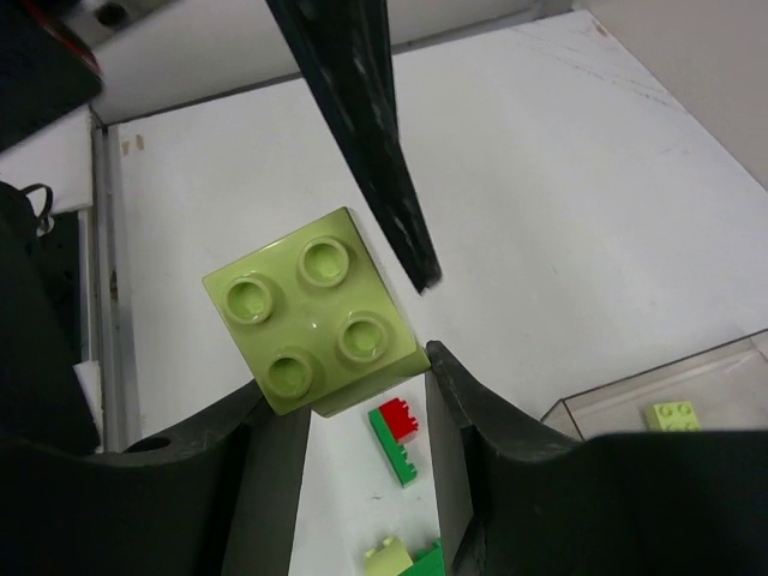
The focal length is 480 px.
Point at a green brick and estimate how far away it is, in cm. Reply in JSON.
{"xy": [321, 335], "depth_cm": 9.5}
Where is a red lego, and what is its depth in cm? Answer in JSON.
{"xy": [396, 413], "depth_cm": 38.8}
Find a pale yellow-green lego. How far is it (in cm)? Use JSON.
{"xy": [390, 561], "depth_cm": 32.7}
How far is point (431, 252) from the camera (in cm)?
8.8
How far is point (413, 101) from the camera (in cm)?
62.1
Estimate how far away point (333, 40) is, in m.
0.068
